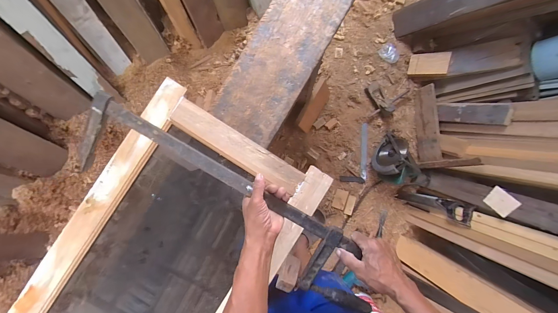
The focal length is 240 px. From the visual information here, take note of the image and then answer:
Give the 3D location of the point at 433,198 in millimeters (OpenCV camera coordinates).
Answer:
(700, 192, 1111)

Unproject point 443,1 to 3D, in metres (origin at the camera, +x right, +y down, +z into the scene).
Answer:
(0.631, -0.599, 0.941)

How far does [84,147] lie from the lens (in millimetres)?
511

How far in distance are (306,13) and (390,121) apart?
0.791m

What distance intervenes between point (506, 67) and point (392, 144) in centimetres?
49.7

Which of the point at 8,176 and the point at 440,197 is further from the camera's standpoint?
the point at 440,197

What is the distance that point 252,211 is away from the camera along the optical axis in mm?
459

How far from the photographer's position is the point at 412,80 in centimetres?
118.3

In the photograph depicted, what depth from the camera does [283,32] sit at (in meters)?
0.637

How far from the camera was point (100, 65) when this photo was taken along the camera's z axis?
33.24 inches

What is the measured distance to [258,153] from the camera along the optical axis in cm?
59.0

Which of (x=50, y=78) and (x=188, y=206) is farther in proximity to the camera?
(x=50, y=78)

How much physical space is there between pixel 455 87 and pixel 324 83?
1.936 feet

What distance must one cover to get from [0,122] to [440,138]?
5.520 ft

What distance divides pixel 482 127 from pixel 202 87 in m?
1.143

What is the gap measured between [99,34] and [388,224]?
142.0 cm

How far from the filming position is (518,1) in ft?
2.624

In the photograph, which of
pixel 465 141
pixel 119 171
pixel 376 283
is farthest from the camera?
pixel 465 141

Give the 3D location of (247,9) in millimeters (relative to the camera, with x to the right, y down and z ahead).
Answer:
(-133, -627, 1046)

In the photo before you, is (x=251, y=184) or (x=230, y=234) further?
(x=230, y=234)

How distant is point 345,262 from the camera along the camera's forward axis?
48.6 centimetres

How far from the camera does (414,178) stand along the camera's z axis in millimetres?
1198

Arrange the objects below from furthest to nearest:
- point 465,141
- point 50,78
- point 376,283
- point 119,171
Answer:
point 465,141 → point 50,78 → point 119,171 → point 376,283
